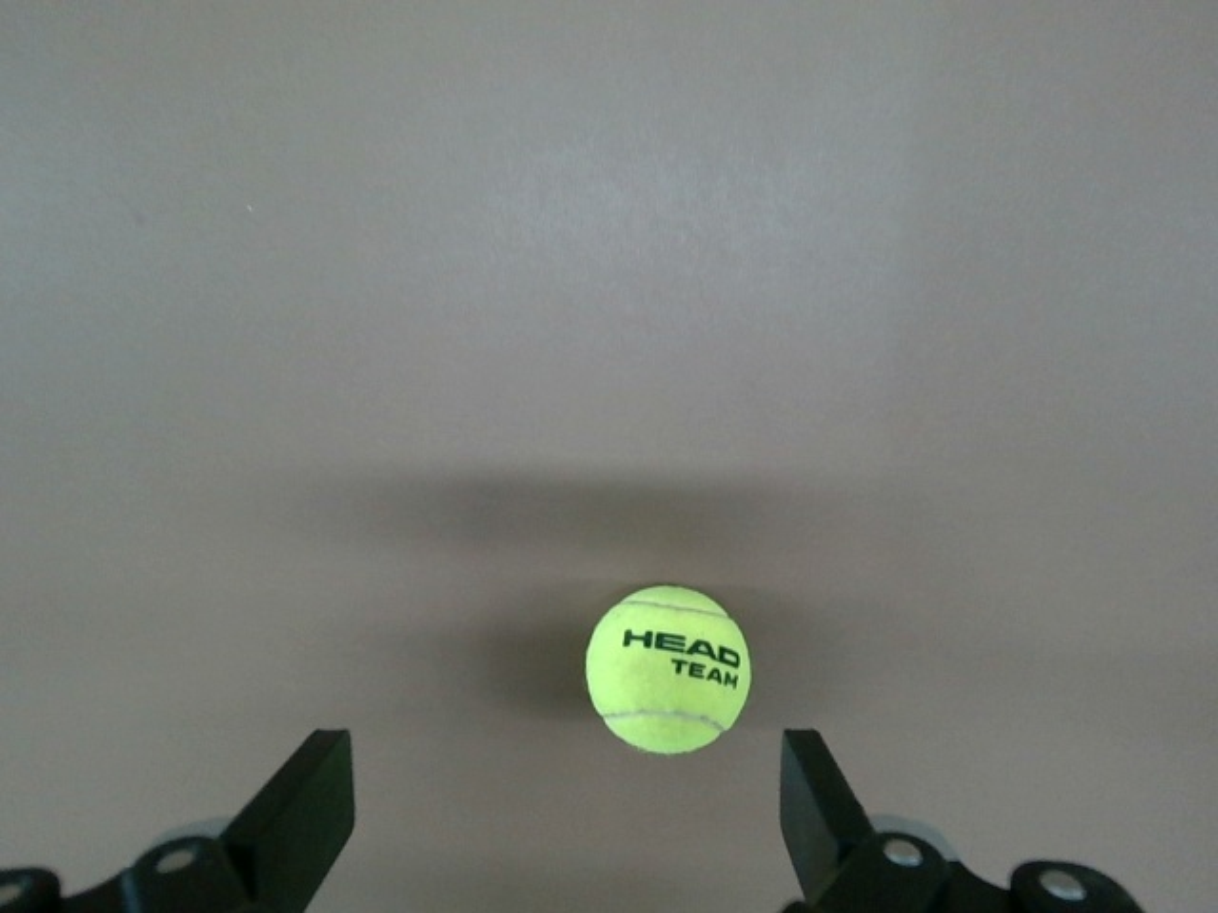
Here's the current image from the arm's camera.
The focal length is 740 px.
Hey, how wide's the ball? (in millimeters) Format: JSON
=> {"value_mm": 65}
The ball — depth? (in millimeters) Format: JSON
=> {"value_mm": 274}
